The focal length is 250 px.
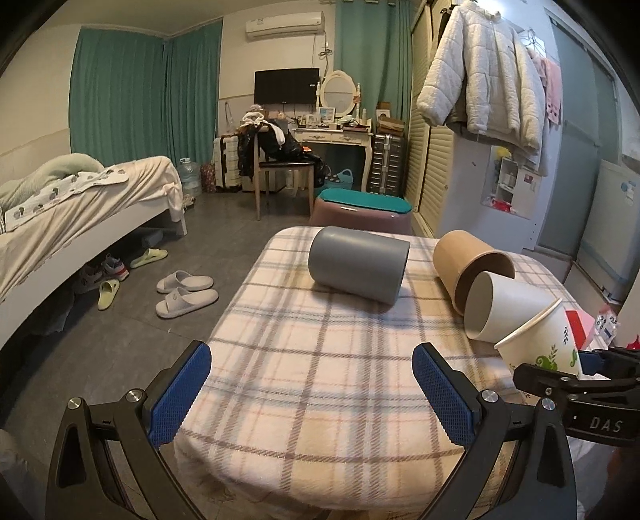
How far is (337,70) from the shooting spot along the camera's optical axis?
6.279 ft

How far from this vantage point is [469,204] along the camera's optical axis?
3.442ft

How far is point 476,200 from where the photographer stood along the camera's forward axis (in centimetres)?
102.9

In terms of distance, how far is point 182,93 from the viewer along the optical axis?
7.781ft

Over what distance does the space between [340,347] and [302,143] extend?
8.220 ft

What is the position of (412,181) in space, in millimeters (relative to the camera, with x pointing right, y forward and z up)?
(940, 2031, 859)

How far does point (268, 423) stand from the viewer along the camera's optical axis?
0.151 metres

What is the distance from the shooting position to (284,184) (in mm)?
2614

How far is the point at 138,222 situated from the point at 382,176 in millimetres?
2031

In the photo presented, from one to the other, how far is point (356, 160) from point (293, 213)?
924mm

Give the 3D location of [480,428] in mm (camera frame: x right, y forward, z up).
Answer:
(52, 50, -47)

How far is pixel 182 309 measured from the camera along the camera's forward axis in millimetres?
936

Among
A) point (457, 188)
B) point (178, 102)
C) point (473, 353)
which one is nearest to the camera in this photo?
point (473, 353)

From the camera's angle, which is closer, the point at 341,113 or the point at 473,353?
the point at 473,353

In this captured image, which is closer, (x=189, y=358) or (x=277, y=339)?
(x=189, y=358)

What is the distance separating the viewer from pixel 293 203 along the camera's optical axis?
7.350 feet

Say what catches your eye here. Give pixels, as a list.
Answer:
- bed (80, 208)

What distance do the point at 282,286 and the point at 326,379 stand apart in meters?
0.135
